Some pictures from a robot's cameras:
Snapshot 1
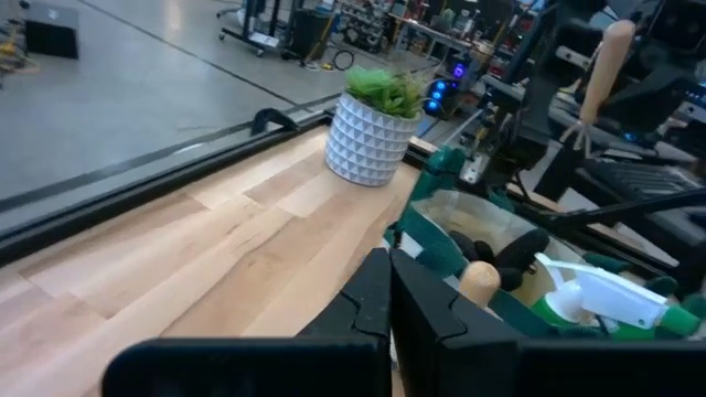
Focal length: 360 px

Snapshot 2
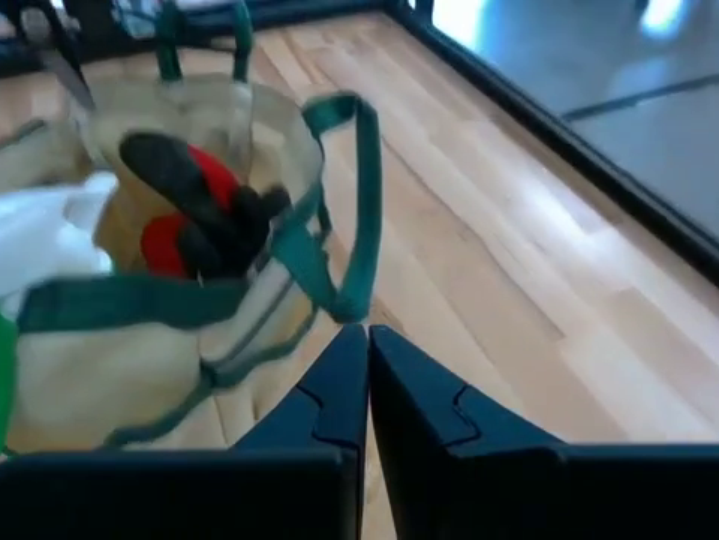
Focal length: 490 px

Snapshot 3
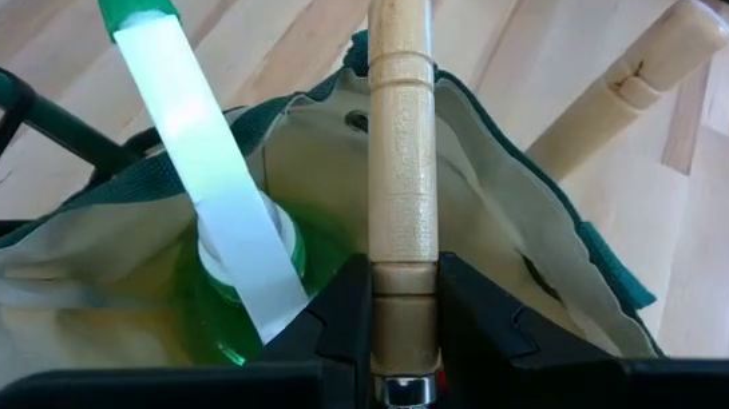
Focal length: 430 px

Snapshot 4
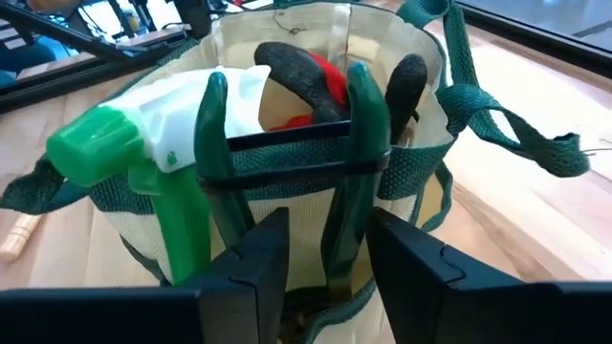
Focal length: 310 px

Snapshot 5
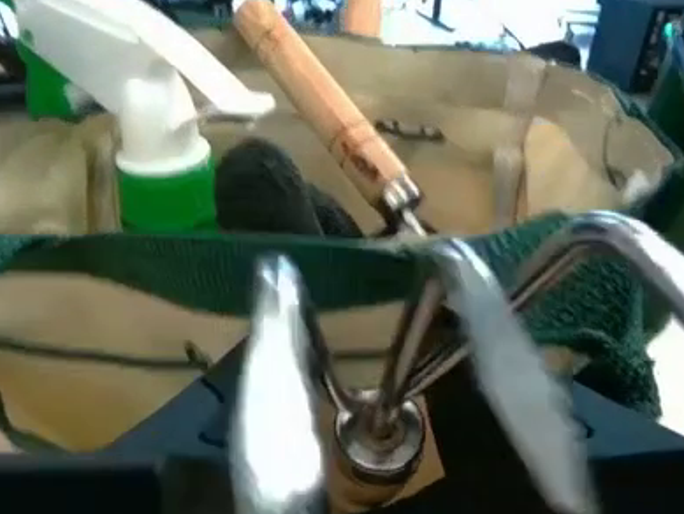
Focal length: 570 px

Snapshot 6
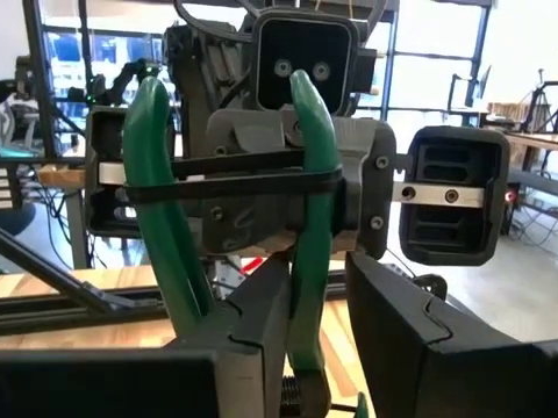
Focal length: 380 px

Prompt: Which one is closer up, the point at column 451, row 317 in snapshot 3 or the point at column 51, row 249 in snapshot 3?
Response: Comparing the point at column 451, row 317 in snapshot 3 with the point at column 51, row 249 in snapshot 3, the nearer to the camera is the point at column 451, row 317 in snapshot 3.

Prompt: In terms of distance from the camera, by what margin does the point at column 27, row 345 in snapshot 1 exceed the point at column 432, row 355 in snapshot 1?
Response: Relative to the camera, the point at column 27, row 345 in snapshot 1 is deeper than the point at column 432, row 355 in snapshot 1 by 17.9 cm.

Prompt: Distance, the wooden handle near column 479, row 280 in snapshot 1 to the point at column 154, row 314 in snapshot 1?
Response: Straight-line distance, the wooden handle near column 479, row 280 in snapshot 1 to the point at column 154, row 314 in snapshot 1: 25.6 cm.

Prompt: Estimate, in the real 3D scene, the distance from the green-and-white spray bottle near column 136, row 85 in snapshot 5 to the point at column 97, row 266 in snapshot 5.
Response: Going straight from the green-and-white spray bottle near column 136, row 85 in snapshot 5 to the point at column 97, row 266 in snapshot 5 covers 6.9 cm.

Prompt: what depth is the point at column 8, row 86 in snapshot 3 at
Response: The point at column 8, row 86 in snapshot 3 appears at a camera distance of 10.0 cm.

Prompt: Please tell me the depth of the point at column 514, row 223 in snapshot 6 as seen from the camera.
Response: The point at column 514, row 223 in snapshot 6 lies at roughly 316.2 cm from the camera.

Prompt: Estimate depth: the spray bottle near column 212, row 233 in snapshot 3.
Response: The spray bottle near column 212, row 233 in snapshot 3 sits 9.3 cm from the camera.

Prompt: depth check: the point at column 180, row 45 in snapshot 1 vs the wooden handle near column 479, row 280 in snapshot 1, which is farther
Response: Of the point at column 180, row 45 in snapshot 1 and the wooden handle near column 479, row 280 in snapshot 1, the more remote from the camera is the point at column 180, row 45 in snapshot 1.

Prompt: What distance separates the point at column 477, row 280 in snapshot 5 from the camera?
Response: The estimated depth of the point at column 477, row 280 in snapshot 5 from the camera is 7.0 cm.

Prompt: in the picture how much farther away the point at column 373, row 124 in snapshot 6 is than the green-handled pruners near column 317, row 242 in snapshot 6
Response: From the camera, the point at column 373, row 124 in snapshot 6 is more distant than the green-handled pruners near column 317, row 242 in snapshot 6 by 5.2 cm.

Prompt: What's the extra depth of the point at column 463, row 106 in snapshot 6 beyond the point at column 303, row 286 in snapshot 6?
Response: From the camera, the point at column 463, row 106 in snapshot 6 is more distant than the point at column 303, row 286 in snapshot 6 by 429.2 cm.

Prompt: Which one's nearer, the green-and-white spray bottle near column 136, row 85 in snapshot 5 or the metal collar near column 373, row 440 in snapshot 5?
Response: Looking at the green-and-white spray bottle near column 136, row 85 in snapshot 5 and the metal collar near column 373, row 440 in snapshot 5, the camera sits closer to the metal collar.

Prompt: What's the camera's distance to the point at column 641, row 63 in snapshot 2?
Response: In camera coordinates, the point at column 641, row 63 in snapshot 2 has a depth of 234.1 cm.

